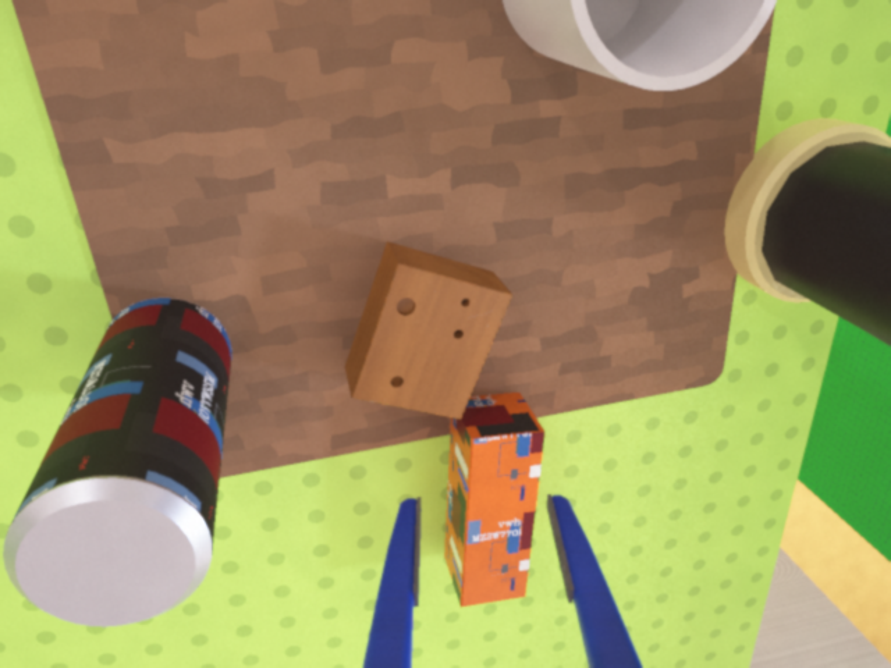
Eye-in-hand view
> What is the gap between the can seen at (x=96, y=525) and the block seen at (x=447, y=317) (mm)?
52mm
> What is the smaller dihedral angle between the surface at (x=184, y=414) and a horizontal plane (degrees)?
90°
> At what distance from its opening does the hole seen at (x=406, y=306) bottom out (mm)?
4mm
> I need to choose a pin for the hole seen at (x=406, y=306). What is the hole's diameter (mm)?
8mm
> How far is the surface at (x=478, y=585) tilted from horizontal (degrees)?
0°
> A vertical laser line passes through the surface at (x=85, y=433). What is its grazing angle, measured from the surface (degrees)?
0°
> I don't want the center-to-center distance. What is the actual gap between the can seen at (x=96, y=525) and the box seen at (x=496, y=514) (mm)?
110mm
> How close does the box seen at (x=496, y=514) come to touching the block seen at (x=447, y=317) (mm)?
6mm
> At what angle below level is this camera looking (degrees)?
61°
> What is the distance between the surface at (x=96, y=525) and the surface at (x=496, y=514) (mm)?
201mm
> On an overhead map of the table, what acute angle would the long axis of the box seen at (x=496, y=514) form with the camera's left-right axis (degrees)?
88°
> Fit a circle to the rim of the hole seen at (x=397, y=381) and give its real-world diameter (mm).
6mm
